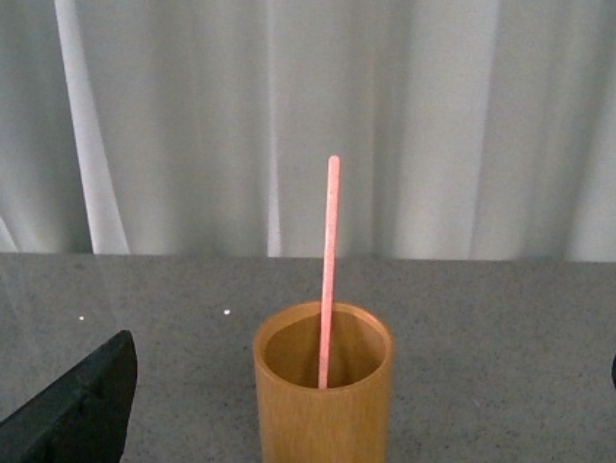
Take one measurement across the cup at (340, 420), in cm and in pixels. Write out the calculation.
Real size ≈ 7.3 cm
Edges: (260, 420), (387, 420)
Size in pixels = 387 − 260 = 127 px
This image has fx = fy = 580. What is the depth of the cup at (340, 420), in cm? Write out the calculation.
Distance from the camera = focal length × real size / size in pixels = 580 × 7.3 / 127 = 33.3 cm
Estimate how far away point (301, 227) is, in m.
0.638
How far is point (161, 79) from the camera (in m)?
0.567
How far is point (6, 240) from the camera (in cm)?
66.7
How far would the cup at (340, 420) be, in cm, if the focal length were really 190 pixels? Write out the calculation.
Distance from the camera = focal length × real size / size in pixels = 190 × 7.3 / 127 = 10.9 cm
